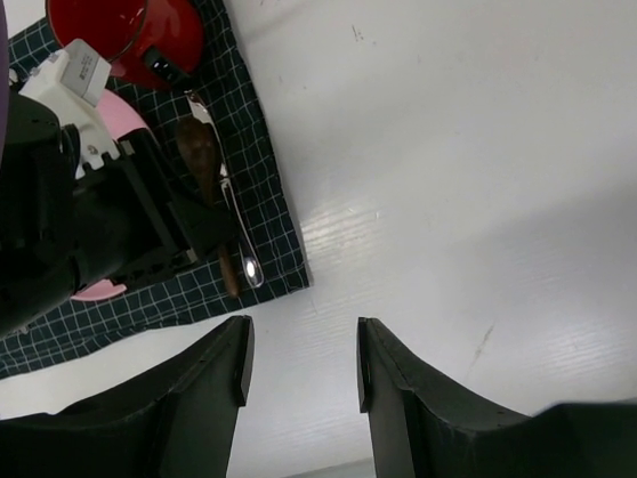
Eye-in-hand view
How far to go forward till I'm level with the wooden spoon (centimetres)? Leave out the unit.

25.1

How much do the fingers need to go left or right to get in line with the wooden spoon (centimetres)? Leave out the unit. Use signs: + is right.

-10.3

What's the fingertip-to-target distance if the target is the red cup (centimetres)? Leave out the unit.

27.1

